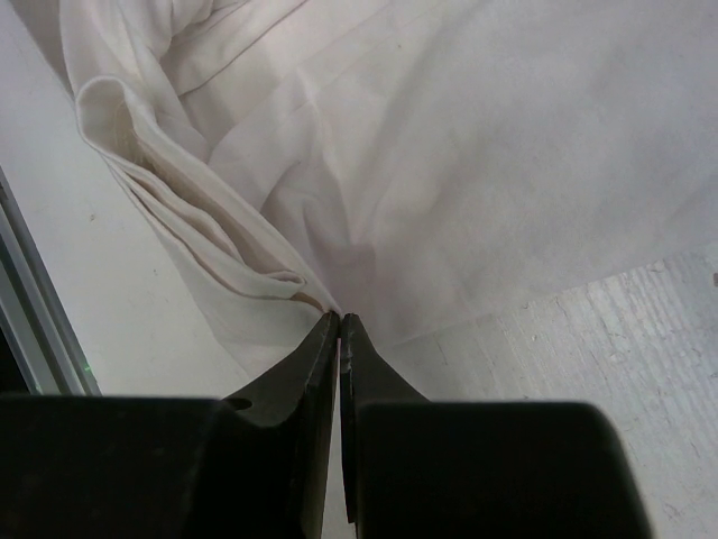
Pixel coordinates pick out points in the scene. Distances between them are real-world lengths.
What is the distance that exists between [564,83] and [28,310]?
1.000 ft

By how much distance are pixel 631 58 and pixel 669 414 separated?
109 millimetres

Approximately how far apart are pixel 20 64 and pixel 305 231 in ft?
0.600

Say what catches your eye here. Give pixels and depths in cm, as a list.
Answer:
- metal rail (28, 303): 26.4 cm
- white t-shirt (449, 168): 15.3 cm

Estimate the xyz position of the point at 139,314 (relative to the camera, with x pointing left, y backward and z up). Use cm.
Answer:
(10.7, -21.4, -1.9)

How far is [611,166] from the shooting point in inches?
5.19

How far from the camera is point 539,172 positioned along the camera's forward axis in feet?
0.461

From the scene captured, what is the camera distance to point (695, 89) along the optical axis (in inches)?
4.82

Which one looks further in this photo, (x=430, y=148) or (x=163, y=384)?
(x=163, y=384)

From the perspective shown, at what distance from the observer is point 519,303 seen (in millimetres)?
147

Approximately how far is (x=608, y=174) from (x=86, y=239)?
231 mm

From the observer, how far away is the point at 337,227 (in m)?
0.162

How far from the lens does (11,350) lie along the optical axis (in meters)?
0.260

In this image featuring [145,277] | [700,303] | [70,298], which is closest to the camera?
[700,303]

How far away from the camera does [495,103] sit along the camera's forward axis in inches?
5.61

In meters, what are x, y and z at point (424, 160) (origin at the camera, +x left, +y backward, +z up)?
(-0.023, -0.155, 0.041)

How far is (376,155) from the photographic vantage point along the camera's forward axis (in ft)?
0.500

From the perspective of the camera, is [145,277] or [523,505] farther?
[145,277]
